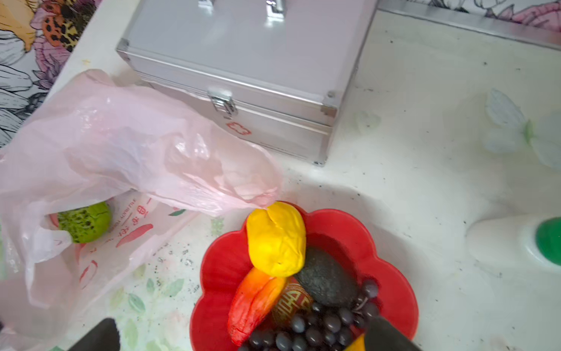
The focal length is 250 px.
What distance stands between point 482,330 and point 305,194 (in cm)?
24.2

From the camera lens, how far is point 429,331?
32.1 centimetres

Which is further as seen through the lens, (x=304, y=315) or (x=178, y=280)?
(x=178, y=280)

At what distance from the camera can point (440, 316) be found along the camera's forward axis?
0.33 meters

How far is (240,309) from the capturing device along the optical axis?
0.970ft

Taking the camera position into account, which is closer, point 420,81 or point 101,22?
point 420,81

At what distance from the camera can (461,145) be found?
371 millimetres

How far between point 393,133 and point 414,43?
0.14 m

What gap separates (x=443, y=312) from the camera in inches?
12.81

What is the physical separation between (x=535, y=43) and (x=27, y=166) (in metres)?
0.68

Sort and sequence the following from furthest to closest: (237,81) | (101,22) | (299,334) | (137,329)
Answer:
(101,22)
(137,329)
(299,334)
(237,81)

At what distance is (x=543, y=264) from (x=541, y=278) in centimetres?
10.9

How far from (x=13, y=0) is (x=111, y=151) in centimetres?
40.0

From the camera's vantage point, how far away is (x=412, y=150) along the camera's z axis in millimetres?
373

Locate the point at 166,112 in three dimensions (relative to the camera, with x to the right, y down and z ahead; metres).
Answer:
(-0.125, -0.064, 0.263)

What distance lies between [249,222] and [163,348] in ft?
0.73

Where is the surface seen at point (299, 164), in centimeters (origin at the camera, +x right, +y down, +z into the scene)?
(2.5, -1.4, 37.7)

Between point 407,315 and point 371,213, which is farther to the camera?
point 371,213

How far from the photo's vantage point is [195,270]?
35.2 centimetres

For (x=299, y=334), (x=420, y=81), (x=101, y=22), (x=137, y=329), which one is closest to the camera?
(x=299, y=334)

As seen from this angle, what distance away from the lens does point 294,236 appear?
10.53 inches

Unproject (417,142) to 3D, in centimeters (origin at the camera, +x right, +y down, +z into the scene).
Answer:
(17.9, -4.0, 37.5)

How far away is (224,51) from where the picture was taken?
9.72 inches
